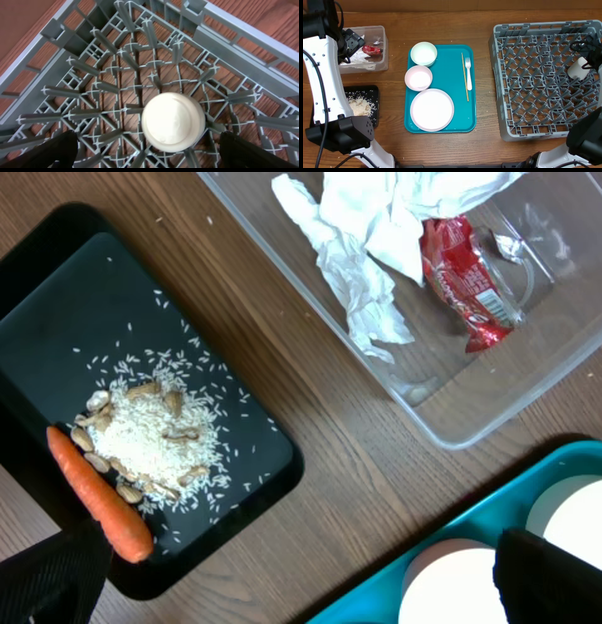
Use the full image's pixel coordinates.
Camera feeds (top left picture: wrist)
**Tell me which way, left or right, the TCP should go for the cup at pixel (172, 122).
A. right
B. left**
A.

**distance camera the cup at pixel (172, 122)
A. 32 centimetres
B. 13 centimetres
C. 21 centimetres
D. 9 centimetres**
B.

